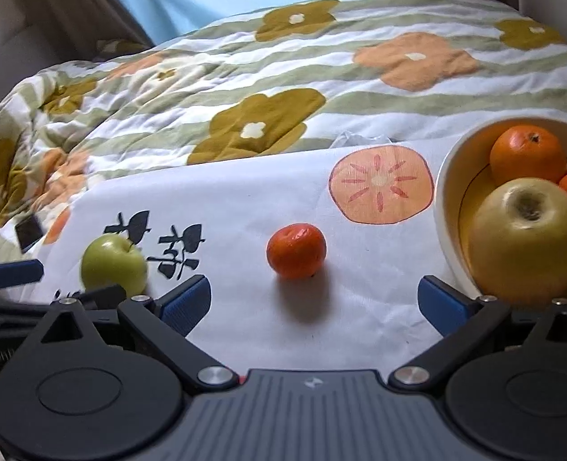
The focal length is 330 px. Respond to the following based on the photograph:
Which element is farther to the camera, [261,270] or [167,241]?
[167,241]

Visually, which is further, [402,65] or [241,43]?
[241,43]

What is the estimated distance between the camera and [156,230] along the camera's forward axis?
0.285 meters

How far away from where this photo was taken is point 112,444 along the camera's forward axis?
39mm

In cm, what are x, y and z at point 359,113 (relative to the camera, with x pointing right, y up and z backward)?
(13.8, 21.4, -57.7)

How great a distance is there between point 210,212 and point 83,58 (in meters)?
1.654

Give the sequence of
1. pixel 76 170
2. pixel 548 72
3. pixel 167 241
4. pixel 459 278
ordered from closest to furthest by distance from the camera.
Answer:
pixel 459 278 < pixel 167 241 < pixel 548 72 < pixel 76 170

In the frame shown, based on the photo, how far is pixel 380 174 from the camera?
0.838ft

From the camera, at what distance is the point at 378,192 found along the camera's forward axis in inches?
9.68

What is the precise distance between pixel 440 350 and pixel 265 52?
949 mm

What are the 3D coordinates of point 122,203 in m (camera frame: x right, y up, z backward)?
(-0.169, 0.025, -0.321)

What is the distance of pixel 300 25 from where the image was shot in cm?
88.7

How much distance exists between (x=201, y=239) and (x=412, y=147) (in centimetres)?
19.3

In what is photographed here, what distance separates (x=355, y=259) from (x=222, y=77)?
30.87 inches

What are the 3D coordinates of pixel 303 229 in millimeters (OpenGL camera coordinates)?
(13, 1, -210)

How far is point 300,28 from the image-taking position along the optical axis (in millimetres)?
874

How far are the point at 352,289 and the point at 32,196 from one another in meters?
0.939

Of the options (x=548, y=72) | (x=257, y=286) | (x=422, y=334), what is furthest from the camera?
(x=548, y=72)

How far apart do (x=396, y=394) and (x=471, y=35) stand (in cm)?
94.0

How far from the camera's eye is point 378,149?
10.80 inches

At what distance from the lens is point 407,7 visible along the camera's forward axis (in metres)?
0.804

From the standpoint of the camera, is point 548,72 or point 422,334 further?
point 548,72

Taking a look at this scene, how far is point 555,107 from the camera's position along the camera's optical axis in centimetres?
45.8
